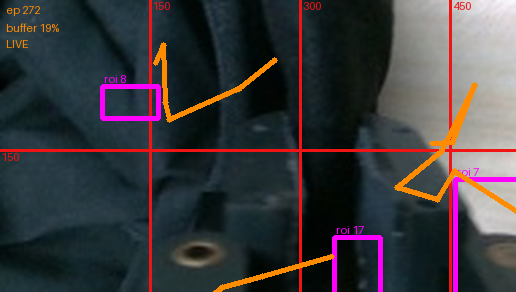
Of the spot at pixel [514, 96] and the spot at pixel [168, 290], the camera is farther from the spot at pixel [514, 96].
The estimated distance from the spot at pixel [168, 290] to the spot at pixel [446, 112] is 0.11 m.
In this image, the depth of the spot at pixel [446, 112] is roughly 0.15 m.
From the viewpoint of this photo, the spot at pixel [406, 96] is 0.15 m away.
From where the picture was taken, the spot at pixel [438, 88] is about 0.15 m away.
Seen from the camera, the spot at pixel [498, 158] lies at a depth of 0.15 m.
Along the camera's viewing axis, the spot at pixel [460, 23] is 0.15 m out.
